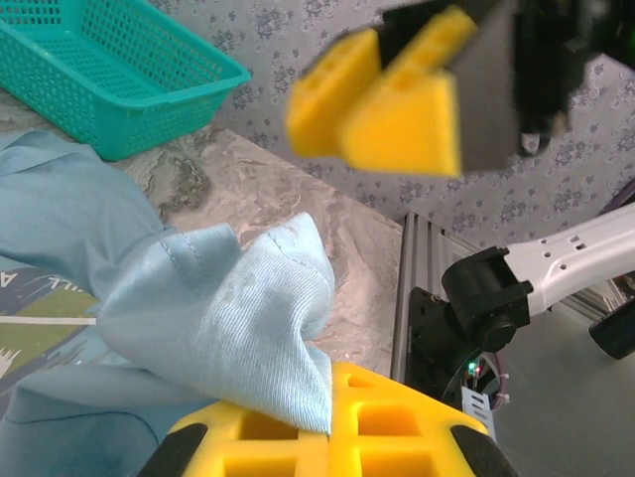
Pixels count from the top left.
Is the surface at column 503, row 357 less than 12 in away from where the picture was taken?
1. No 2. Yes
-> 1
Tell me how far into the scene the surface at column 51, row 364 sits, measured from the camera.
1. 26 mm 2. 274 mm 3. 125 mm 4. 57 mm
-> 2
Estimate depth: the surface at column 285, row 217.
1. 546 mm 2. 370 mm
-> 1
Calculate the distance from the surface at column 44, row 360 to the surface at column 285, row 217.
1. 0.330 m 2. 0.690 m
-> 1
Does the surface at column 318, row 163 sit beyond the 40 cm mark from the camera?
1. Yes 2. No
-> 1
